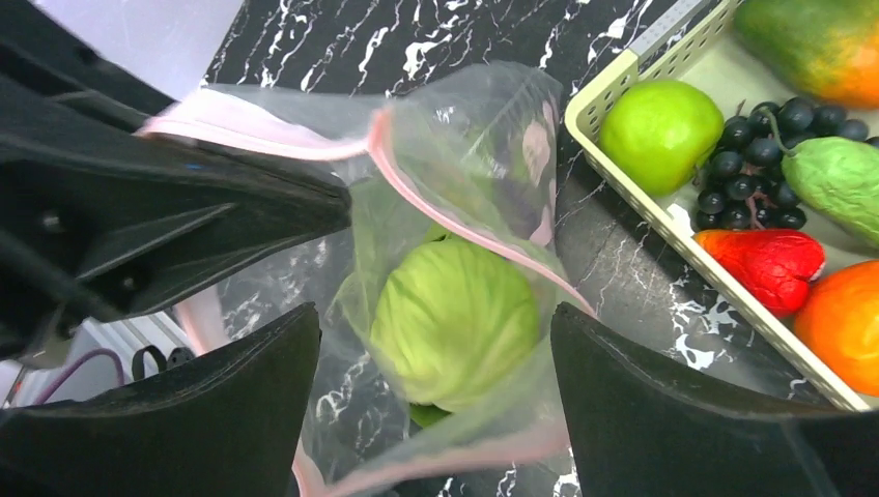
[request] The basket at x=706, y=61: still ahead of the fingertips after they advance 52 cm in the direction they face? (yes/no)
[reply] no
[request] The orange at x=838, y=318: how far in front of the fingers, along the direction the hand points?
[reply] 4.9 cm
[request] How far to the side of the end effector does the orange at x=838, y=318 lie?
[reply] right 22.8 cm
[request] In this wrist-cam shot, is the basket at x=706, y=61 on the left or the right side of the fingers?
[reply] right
